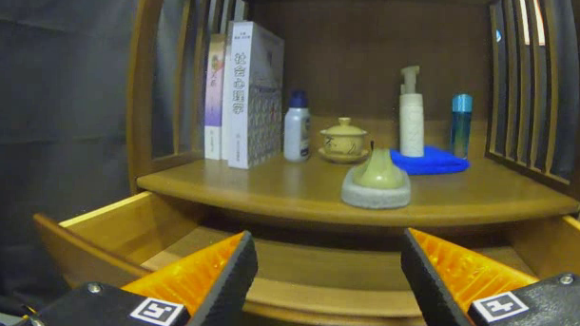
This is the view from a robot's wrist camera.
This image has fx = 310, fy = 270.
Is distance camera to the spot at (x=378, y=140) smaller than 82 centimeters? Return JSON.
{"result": true}
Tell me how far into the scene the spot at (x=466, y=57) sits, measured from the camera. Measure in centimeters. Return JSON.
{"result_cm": 52.4}
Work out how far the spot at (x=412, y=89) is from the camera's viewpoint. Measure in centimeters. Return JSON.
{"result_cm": 51.3}
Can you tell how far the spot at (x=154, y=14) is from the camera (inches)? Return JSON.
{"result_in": 12.9}
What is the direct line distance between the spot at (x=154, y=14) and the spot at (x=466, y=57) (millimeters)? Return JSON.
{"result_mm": 575}
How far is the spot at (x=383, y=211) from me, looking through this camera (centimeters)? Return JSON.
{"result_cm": 30.3}
